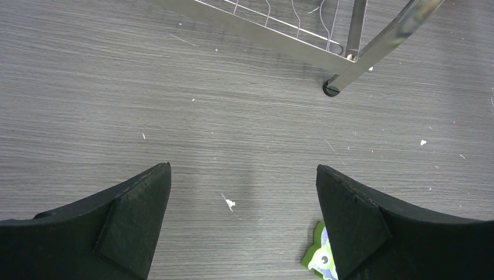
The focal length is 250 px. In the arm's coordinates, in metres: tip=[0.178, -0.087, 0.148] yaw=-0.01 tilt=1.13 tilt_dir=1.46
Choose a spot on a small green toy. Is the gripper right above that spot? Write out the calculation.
Small green toy: pixel (318, 261)
Spot straight below the gripper: (218, 187)
Offset right in the image ≈ 0.107 m
Offset up in the image ≈ -0.077 m
Image right, in the arm's axes = (cos(yaw), sin(yaw)) = (cos(-0.01), sin(-0.01)) = (1.000, -0.010)
Image up, in the arm's axes = (-sin(yaw), cos(yaw)) = (0.010, 1.000)
Move = offset right × image right + offset up × image up = 0.107 × (1.000, -0.010) + (-0.077) × (0.010, 1.000) = (0.106, -0.078) m
Goal = tip + move = (0.178, -0.087) + (0.106, -0.078) = (0.284, -0.165) m
Distance to move = √(0.106² + (-0.078)²) = 0.132 m
Lined up (within 0.02 m)? 0.132 ≥ 0.02, so no
